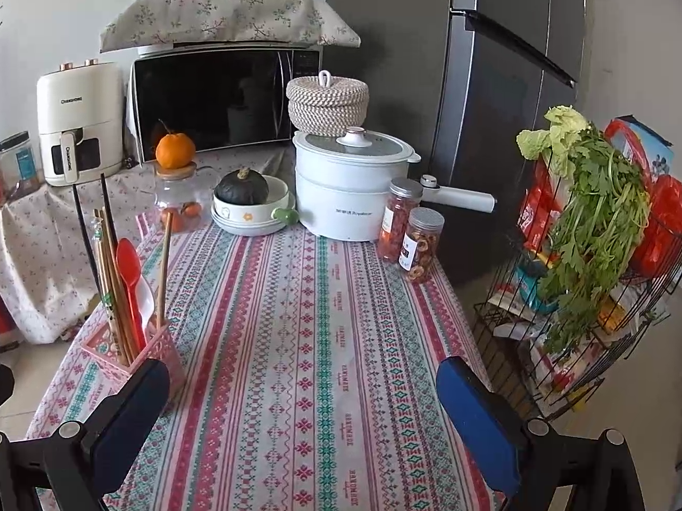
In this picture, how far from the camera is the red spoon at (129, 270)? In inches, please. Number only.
10.9
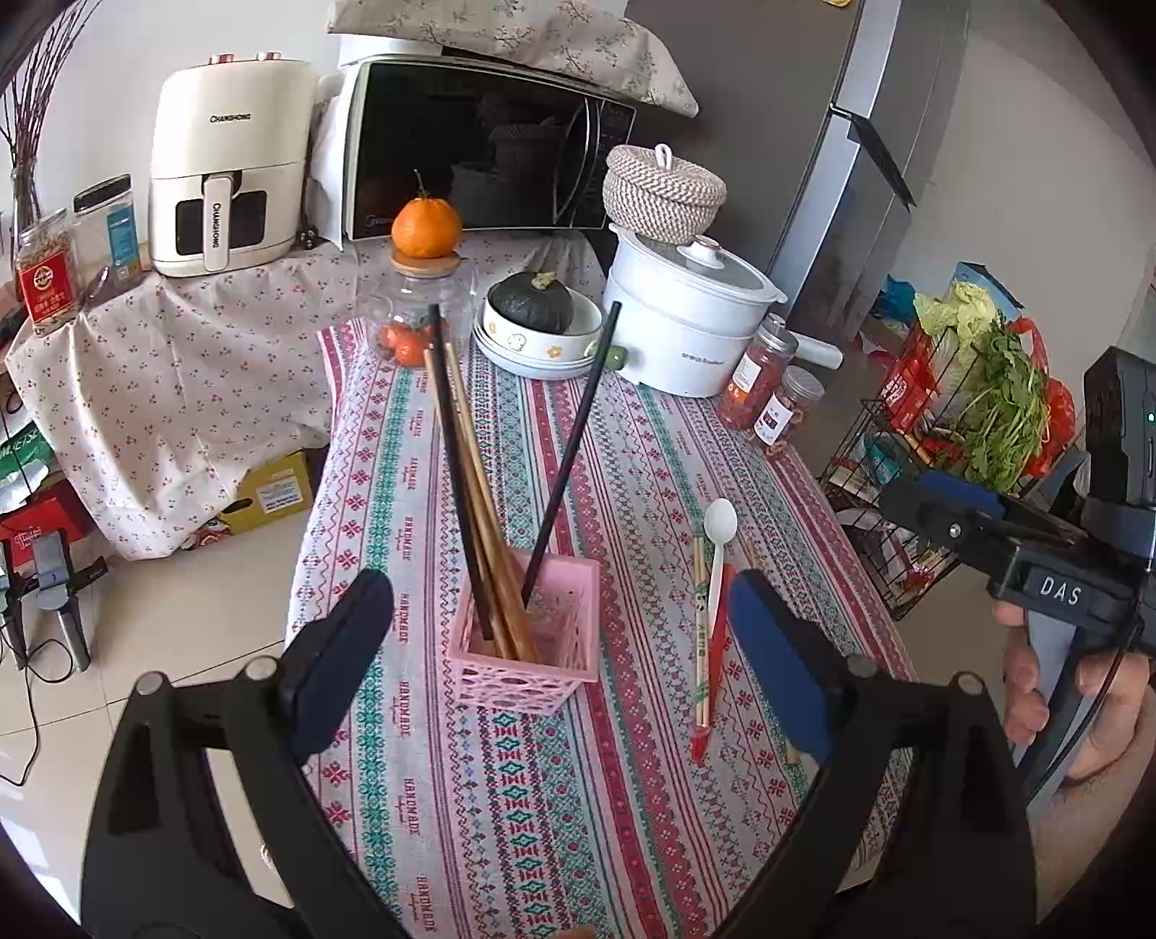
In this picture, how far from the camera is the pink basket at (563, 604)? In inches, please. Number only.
11.0
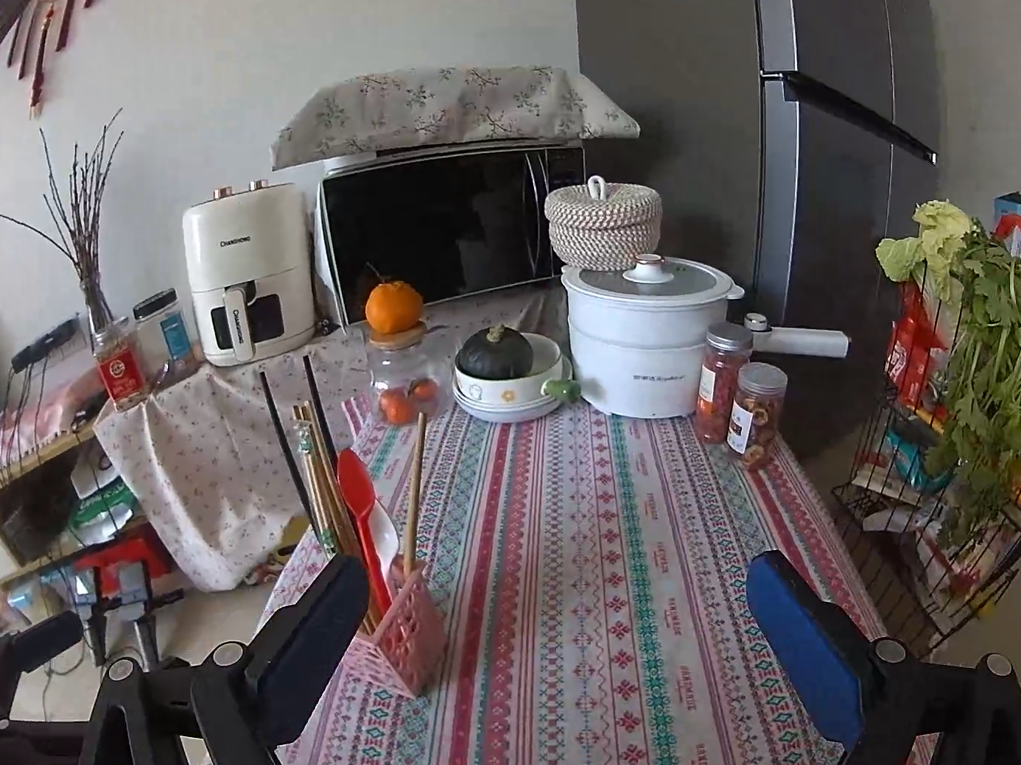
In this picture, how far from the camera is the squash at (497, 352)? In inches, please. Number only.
23.2
